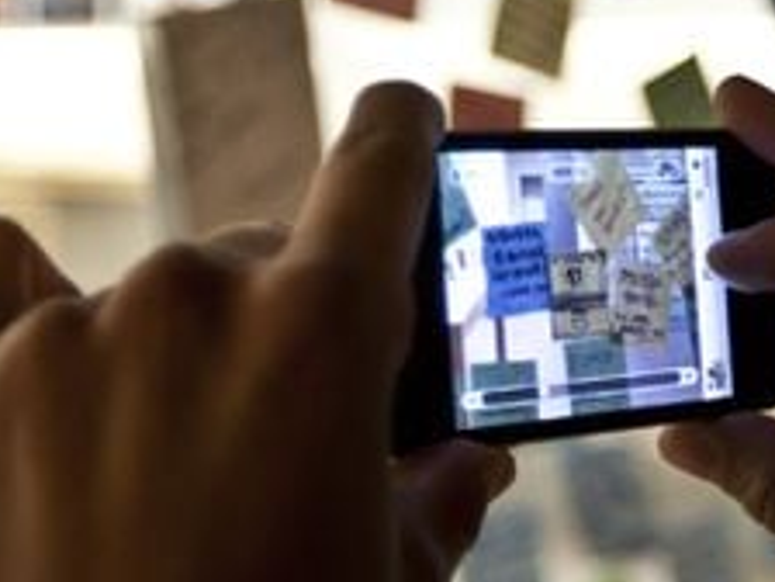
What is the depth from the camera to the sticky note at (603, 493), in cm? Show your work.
Edges: (594, 443), (620, 557)
True span parallel to the image plane ≈ 6.8 cm
Apparent span = √((620 − 594)² + (557 − 443)²) = 117 px
Focal length ≈ 1920 px
Depth = focal length × true span ÷ apparent span = 1920 × 6.8 ÷ 117 = 111.6 cm
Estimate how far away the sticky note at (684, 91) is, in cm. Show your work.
Edges: (690, 55), (708, 127)
True span parallel to the image plane ≈ 3.8 cm
Apparent span = √((708 − 690)² + (127 − 55)²) = 74 px
Depth = focal length × true span ÷ apparent span = 1920 × 3.8 ÷ 74 = 98.6 cm
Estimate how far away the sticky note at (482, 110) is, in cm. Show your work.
Edges: (450, 107), (524, 109)
True span parallel to the image plane ≈ 3.6 cm
Apparent span = √((524 − 450)² + (109 − 107)²) = 74 px
Depth = focal length × true span ÷ apparent span = 1920 × 3.6 ÷ 74 = 93.4 cm
